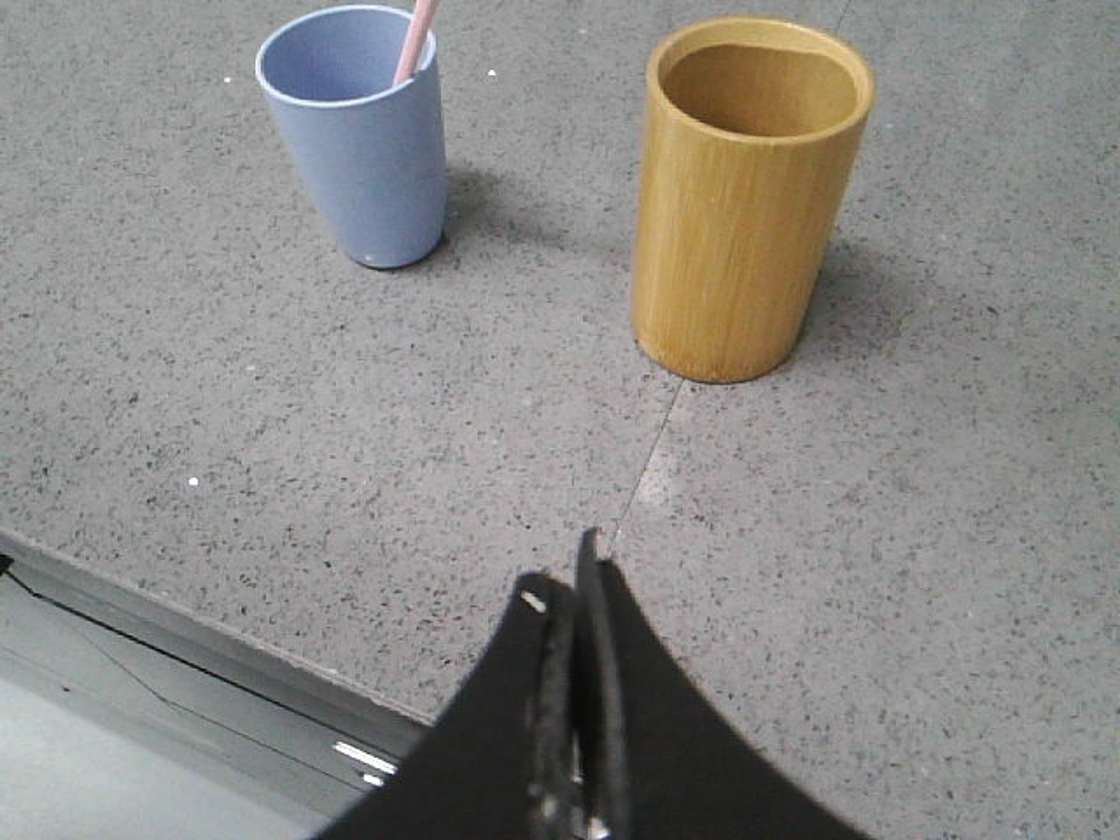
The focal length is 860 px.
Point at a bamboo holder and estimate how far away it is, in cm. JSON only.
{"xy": [756, 100], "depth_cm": 35.6}
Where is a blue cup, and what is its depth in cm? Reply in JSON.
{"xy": [363, 139], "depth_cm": 37.0}
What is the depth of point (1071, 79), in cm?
53.2
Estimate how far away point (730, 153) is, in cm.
29.7
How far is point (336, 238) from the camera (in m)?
0.442
